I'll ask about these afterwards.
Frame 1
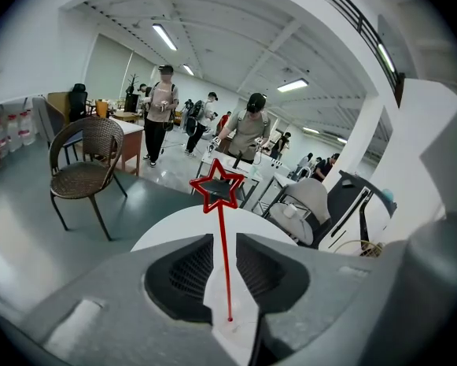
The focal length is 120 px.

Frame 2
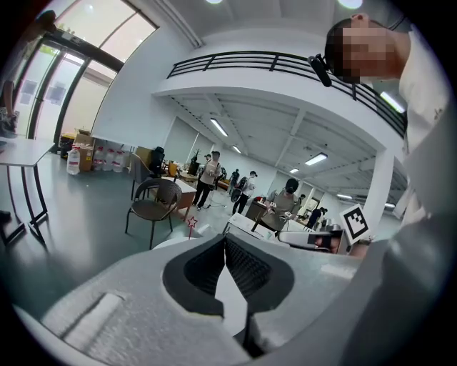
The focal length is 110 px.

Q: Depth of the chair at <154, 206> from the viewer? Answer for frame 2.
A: 1129 millimeters
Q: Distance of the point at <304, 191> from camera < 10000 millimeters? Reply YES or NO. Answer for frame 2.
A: YES
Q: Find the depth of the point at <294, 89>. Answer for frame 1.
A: 2764 millimeters
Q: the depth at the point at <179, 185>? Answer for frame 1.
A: 1871 millimeters
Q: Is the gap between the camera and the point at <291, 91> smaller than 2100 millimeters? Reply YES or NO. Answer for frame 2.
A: YES
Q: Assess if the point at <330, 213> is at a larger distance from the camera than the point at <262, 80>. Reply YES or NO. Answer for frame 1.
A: NO
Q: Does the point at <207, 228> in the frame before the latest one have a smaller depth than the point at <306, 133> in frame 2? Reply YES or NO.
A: YES
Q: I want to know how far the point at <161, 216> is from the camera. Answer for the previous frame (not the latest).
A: 964 millimeters
